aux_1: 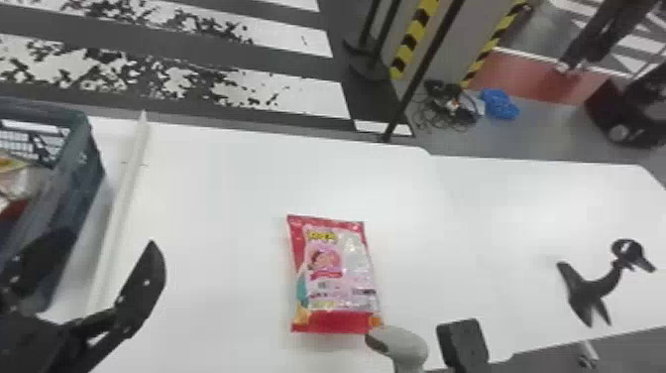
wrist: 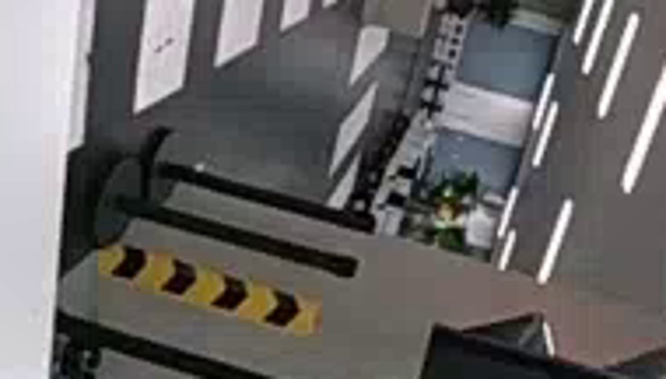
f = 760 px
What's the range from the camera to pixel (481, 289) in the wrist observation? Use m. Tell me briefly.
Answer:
Around 3.07 metres.
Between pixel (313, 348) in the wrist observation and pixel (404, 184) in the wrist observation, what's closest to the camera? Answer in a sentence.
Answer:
I'd say pixel (313, 348) in the wrist observation.
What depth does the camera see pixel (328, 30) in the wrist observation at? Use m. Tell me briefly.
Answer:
Depth: 5.41 metres.
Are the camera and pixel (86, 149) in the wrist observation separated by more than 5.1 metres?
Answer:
no
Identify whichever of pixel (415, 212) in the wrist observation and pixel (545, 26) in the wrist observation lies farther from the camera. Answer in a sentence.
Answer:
Pixel (545, 26) in the wrist observation is deeper.
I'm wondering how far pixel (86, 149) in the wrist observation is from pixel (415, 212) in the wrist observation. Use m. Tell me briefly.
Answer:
Best guess: 9.24 metres.
